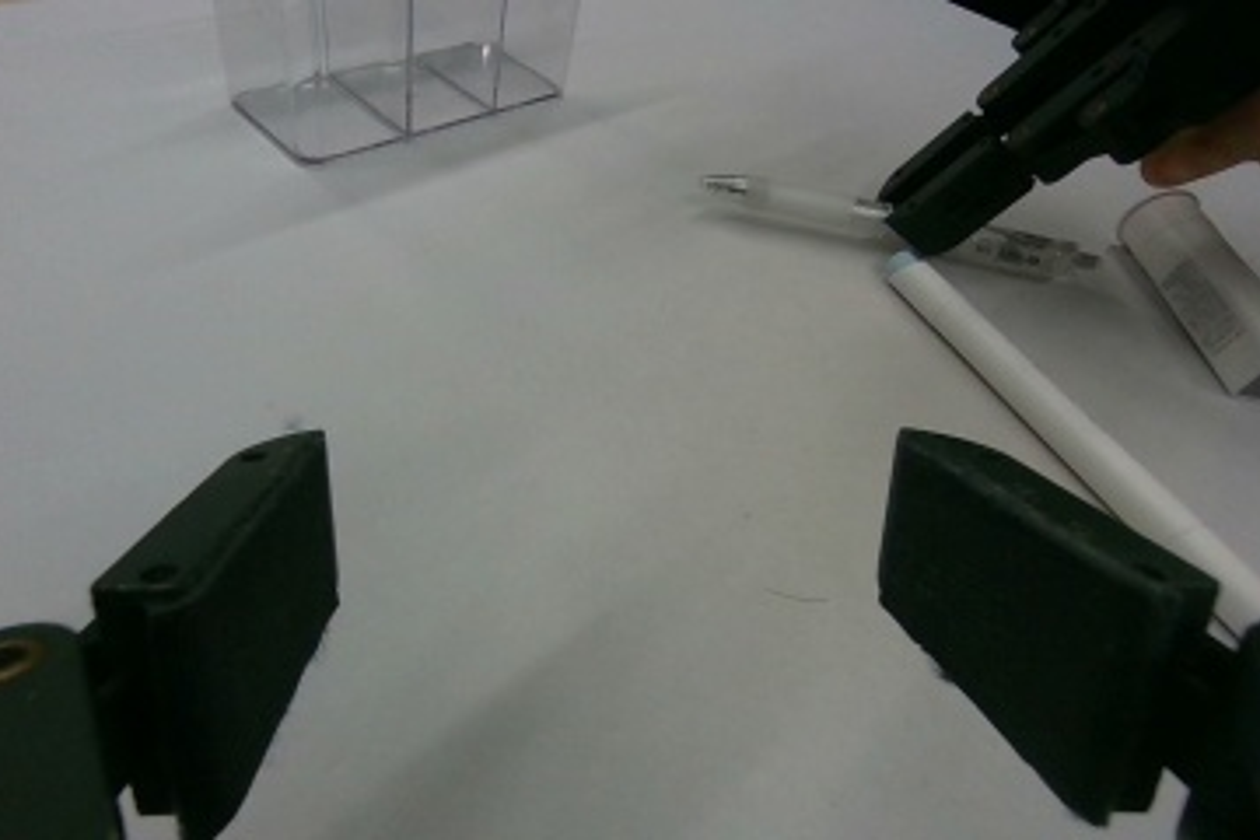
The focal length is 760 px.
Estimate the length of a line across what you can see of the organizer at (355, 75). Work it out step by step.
Actual size ≈ 13.1 cm
Opposite edges: (229, 82), (561, 82)
Size in the image = 561 - 229 = 332 px
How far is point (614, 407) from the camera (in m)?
0.206
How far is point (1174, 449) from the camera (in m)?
0.226
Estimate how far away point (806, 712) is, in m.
0.155
